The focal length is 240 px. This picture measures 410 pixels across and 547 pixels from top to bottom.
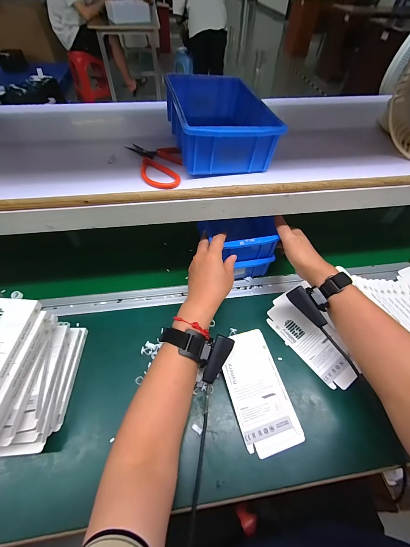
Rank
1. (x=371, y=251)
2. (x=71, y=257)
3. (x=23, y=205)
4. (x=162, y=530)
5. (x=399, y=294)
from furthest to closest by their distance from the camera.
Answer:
(x=371, y=251), (x=71, y=257), (x=399, y=294), (x=23, y=205), (x=162, y=530)

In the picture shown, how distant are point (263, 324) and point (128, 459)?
0.29 meters

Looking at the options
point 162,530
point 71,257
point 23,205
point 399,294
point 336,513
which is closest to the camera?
point 162,530

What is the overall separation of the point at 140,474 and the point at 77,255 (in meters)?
0.65

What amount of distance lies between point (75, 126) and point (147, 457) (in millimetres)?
592

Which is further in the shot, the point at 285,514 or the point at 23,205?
the point at 285,514

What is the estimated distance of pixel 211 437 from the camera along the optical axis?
0.35 metres

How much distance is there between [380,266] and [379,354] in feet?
0.98

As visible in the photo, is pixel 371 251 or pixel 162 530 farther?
pixel 371 251

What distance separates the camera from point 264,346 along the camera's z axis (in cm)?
41.7

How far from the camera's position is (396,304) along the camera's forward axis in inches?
18.50

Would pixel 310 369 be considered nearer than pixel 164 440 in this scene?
No

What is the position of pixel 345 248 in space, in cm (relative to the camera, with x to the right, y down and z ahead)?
(74.5, -13.1, 129.6)

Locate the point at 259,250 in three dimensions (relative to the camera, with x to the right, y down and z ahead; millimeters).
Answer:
(101, -43, 457)

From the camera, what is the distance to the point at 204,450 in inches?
13.58

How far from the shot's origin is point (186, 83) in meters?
0.40

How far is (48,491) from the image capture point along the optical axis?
323 millimetres

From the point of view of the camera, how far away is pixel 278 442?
35.1cm

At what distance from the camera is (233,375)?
388 mm

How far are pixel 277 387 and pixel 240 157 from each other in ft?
1.14

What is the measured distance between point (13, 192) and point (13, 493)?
483 millimetres

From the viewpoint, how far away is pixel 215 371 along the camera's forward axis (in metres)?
0.35

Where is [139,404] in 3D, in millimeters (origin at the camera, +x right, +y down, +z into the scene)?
(-80, 161, 301)
